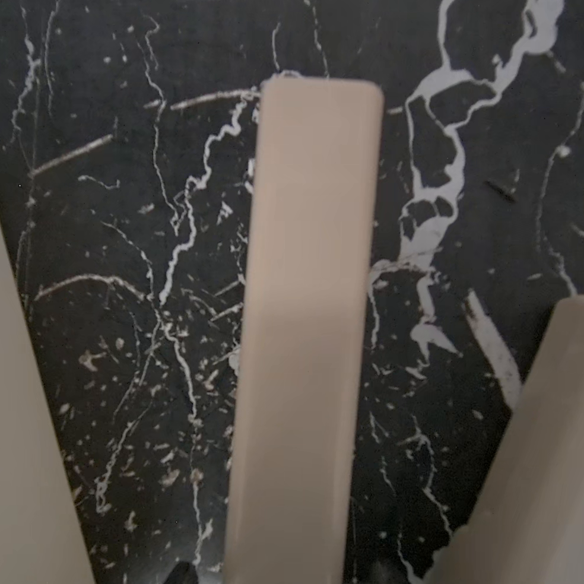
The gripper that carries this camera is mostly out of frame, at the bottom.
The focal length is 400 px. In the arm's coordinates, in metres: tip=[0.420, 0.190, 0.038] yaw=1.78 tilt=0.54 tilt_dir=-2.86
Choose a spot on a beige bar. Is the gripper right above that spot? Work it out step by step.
Beige bar: at (320, 117)
Where the gripper would land: (292, 580)
Error right in the image ≈ 0.006 m
Error up in the image ≈ 0.096 m
Image right, in the arm's axes = (cos(yaw), sin(yaw)) = (cos(1.78), sin(1.78)) = (-0.208, 0.978)
Image up, in the arm's axes = (-sin(yaw), cos(yaw)) = (-0.978, -0.208)
Move = error right × image right + error up × image up = 0.006 × (-0.208, 0.978) + 0.096 × (-0.978, -0.208) = (-0.095, -0.014) m
New position = tip + move = (0.420, 0.190) + (-0.095, -0.014) = (0.325, 0.176) m
Distance to move = √((-0.095)² + (-0.014)²) = 0.096 m
Lined up (within 0.02 m)? 0.096 ≥ 0.02, so no
